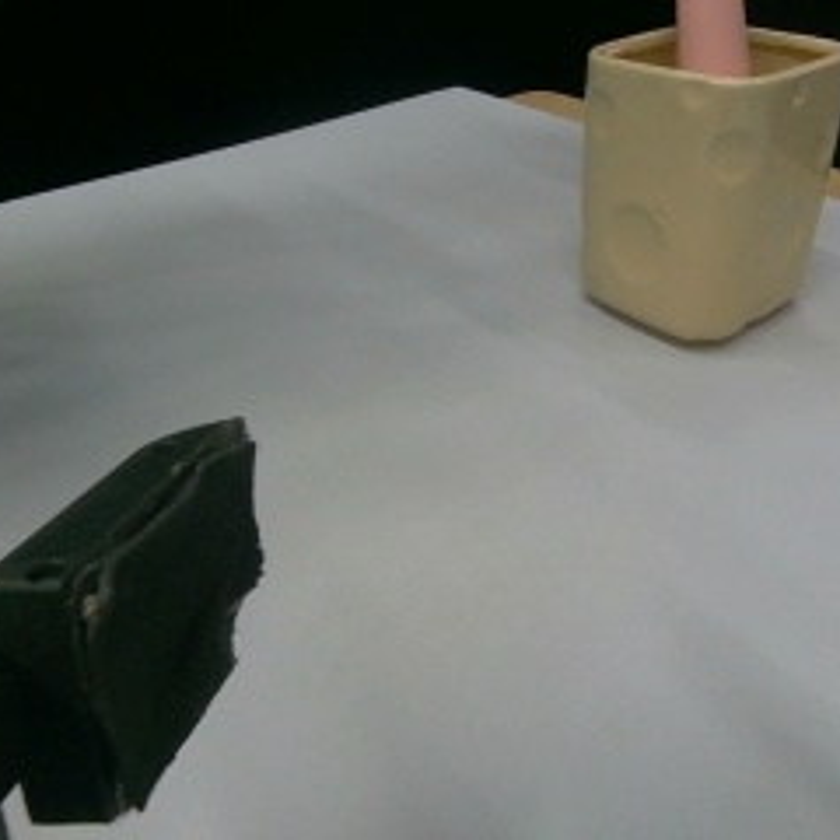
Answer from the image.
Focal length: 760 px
Check whether the width of the cream-coloured container is under 19 centimetres. Return a boolean.
True
How far from the cream-coloured container near x=708, y=145 is the smooth pink handle near x=719, y=40? (Unit: cm)
5.9 centimetres
depth from camera for the smooth pink handle
(Unit: cm)
29.4 centimetres
what is distance of the cream-coloured container to the camera
(Unit: cm)
26.7 centimetres
